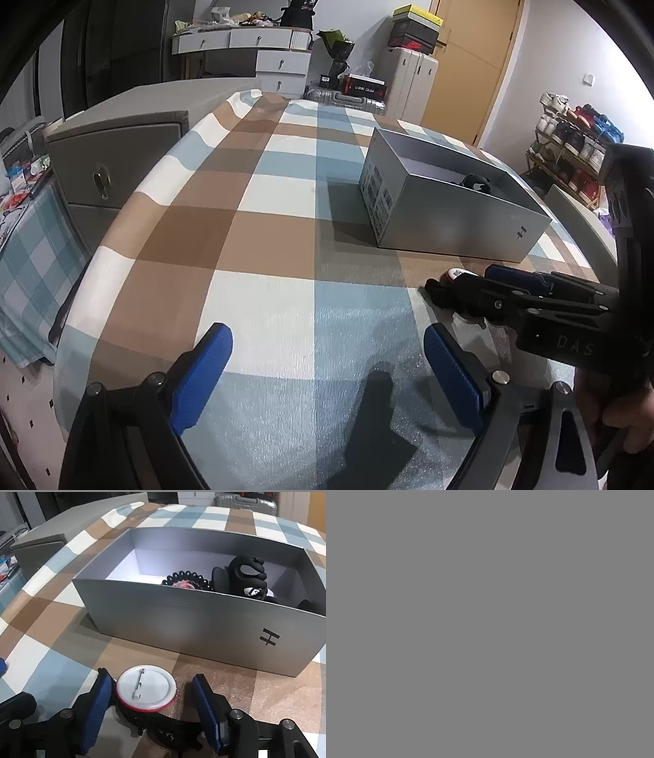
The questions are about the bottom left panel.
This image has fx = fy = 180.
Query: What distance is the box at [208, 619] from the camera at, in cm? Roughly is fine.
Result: about 11 cm
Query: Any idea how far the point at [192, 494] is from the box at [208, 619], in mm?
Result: about 1645 mm
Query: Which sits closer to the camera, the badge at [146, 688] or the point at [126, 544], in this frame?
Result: the badge at [146, 688]
